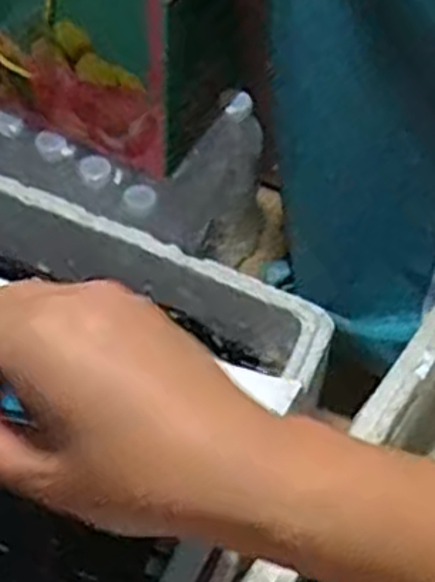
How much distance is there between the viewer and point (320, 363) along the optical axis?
0.804 metres

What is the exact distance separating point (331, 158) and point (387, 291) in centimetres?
14.3

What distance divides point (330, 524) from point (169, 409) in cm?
6.0

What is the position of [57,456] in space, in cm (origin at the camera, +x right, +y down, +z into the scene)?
(-4.9, 5.0, 27.4)

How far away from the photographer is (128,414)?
270 millimetres

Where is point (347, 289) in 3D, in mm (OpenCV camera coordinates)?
(119, 0, 834)

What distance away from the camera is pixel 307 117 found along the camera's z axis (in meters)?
0.741

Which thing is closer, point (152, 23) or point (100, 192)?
point (152, 23)

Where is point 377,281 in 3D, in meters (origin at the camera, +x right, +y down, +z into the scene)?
(0.145, -0.008, 0.827)

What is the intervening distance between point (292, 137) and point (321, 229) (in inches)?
3.57

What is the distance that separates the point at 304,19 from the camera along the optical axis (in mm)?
680

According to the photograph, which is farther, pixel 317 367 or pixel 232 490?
pixel 317 367

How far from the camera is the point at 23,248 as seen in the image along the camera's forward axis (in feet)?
3.057

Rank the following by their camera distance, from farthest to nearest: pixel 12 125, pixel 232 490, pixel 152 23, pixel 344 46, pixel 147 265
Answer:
pixel 12 125 > pixel 147 265 > pixel 152 23 > pixel 344 46 > pixel 232 490

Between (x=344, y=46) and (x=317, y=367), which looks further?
(x=317, y=367)

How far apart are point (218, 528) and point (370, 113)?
510mm

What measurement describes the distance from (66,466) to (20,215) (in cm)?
65.5

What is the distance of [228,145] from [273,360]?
0.255 meters

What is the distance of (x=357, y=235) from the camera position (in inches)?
31.59

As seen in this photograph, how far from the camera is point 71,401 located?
10.61 inches

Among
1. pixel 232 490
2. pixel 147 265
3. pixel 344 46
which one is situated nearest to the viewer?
pixel 232 490

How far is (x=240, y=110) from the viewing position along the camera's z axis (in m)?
0.981

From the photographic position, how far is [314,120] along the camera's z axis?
74.2 cm
